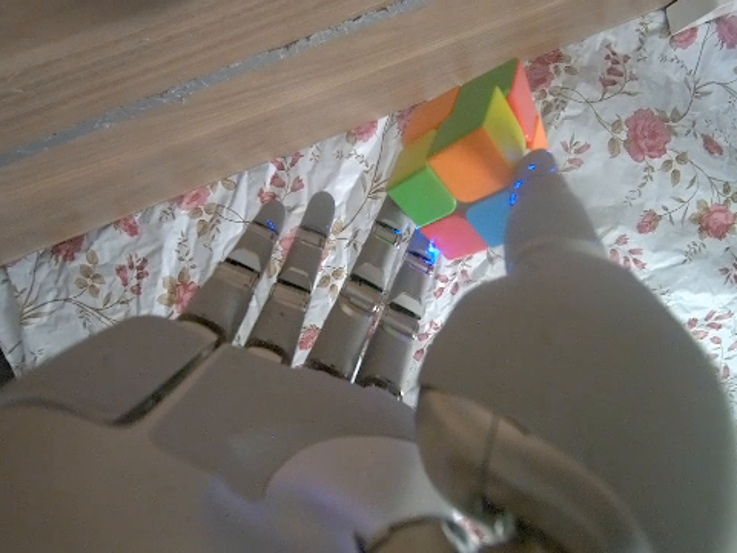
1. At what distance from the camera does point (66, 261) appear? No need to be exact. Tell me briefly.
About 510 mm.
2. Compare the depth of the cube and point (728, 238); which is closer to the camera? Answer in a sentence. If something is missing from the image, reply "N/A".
It looks like the cube is nearer.
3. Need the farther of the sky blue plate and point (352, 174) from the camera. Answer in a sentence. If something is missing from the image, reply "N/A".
N/A
